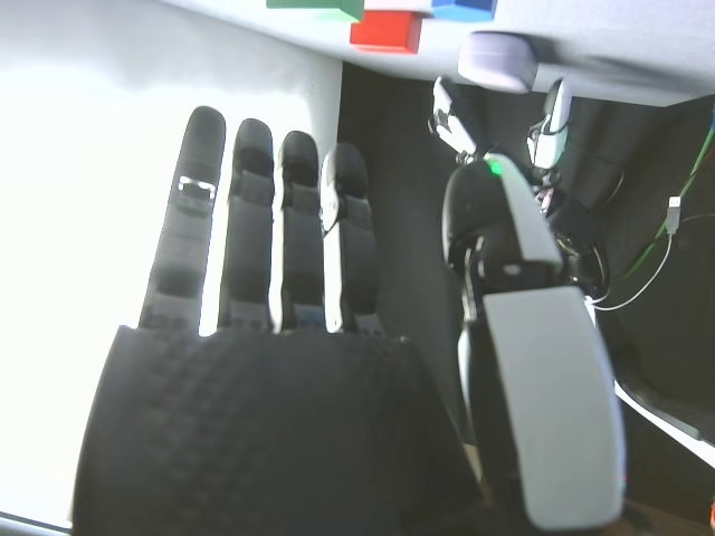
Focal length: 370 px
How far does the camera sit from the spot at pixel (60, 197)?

Approx. 461 millimeters

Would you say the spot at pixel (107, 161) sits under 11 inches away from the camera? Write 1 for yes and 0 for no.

0

